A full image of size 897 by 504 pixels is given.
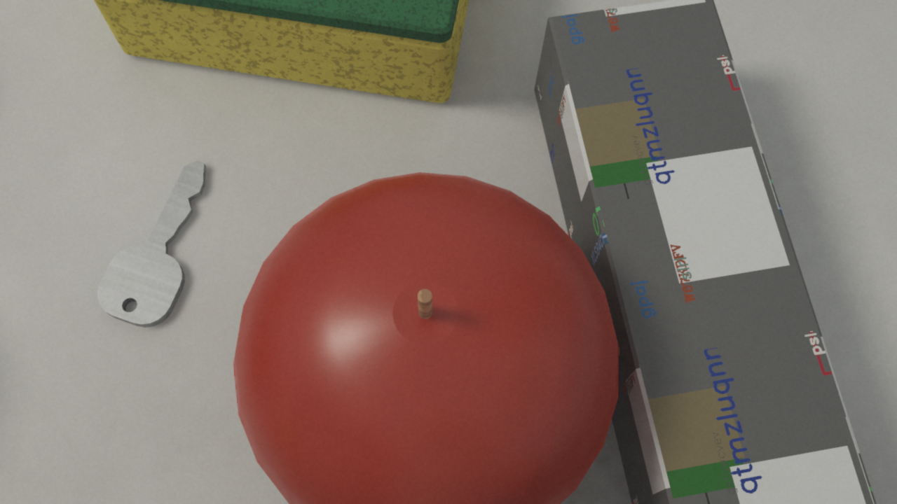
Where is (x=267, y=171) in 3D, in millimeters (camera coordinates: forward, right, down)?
(264, -51, -23)

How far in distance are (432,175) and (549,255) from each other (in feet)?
0.109

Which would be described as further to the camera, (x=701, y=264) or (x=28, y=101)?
(x=28, y=101)

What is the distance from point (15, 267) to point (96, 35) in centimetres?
7.5

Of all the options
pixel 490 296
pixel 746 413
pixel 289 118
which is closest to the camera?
pixel 490 296

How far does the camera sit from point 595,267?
9.11 inches

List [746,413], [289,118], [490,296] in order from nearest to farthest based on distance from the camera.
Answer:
[490,296], [746,413], [289,118]

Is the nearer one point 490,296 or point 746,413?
point 490,296

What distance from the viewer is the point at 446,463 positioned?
0.168 m

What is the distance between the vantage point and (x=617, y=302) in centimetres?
21.5

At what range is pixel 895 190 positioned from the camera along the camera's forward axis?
0.265 m

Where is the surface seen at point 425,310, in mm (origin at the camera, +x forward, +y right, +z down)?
(165, -4, 10)

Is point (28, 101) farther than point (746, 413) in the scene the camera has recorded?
Yes

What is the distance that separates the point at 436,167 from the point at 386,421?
112 millimetres

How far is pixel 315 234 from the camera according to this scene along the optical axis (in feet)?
0.610

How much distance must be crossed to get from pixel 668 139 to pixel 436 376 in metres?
0.095

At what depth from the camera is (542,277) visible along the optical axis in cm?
17.9

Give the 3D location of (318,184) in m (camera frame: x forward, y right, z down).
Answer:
(0.263, -0.037, -0.019)

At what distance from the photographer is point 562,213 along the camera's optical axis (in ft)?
0.856

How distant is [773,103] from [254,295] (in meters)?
0.167

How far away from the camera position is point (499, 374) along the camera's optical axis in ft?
0.555

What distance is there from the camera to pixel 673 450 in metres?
0.201

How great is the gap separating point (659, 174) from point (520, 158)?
5.3 centimetres
